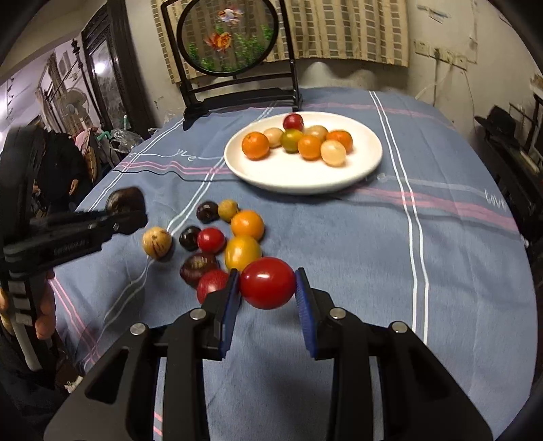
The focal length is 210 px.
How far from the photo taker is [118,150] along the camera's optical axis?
3.636ft

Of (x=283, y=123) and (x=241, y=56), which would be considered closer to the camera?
(x=283, y=123)

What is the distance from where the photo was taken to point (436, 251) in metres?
0.173

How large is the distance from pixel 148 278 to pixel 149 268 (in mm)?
14

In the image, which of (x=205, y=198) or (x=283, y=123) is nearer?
(x=205, y=198)

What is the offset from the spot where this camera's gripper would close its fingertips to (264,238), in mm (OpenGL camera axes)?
(-6, 17, -105)

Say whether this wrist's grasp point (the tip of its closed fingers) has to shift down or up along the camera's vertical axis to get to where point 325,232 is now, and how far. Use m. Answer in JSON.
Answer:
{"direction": "up", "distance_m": 0.024}

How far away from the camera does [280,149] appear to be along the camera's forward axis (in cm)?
35.2

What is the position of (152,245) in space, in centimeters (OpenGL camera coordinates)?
(-14.3, -2.9, -22.7)

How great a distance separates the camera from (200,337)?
66 millimetres

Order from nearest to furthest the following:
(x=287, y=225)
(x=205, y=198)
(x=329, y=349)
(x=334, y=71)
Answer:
(x=329, y=349)
(x=287, y=225)
(x=205, y=198)
(x=334, y=71)

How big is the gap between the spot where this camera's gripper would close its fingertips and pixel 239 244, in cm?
7.3

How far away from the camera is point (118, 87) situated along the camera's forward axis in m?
1.038

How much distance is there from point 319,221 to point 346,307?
106 millimetres

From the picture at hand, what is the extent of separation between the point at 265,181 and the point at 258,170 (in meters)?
0.077

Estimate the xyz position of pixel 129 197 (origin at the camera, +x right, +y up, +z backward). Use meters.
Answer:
(-0.132, 0.023, -0.166)

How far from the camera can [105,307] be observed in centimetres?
19.3

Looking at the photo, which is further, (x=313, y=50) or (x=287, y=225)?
(x=313, y=50)

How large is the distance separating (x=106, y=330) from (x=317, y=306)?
0.832 feet

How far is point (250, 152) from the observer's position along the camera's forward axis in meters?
0.324

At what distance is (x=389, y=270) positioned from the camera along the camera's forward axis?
17.8 cm

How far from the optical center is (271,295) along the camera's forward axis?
104mm

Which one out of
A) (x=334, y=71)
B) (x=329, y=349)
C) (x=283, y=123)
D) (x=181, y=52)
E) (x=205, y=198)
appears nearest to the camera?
(x=329, y=349)

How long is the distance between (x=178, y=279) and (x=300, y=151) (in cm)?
24.8

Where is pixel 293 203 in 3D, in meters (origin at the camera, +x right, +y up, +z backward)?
(0.031, 0.023, -0.263)

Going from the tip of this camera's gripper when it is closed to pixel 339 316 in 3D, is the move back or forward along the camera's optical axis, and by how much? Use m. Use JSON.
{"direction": "back", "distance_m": 0.057}

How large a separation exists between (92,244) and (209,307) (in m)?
0.094
